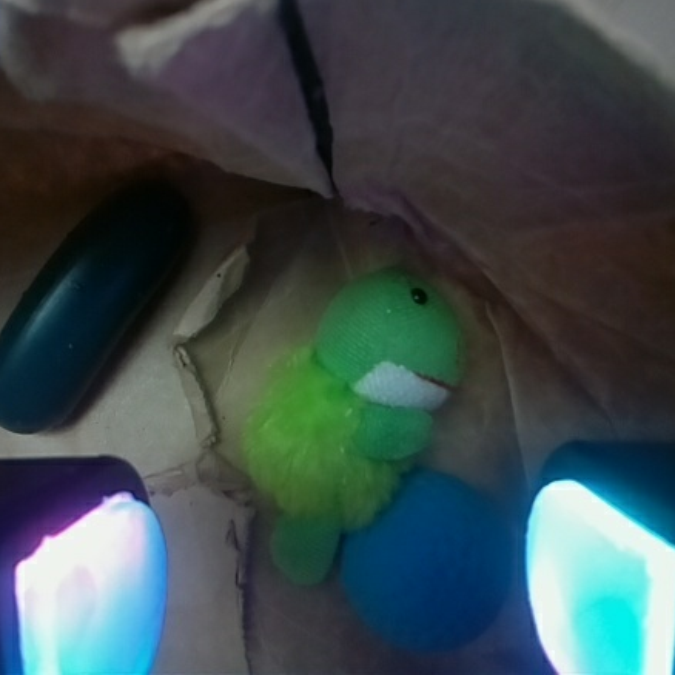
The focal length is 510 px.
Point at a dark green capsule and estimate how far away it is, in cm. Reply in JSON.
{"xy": [83, 307], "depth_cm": 12.1}
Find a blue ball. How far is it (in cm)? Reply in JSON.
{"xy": [432, 560], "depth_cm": 10.9}
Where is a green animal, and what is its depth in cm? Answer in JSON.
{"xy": [355, 413], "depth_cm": 10.7}
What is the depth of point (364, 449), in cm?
10.6
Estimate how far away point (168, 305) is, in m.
0.14
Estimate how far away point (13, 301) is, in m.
0.14
